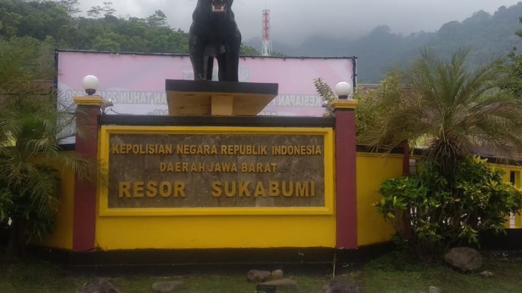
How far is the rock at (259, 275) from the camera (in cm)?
654.7
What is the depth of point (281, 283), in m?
6.215
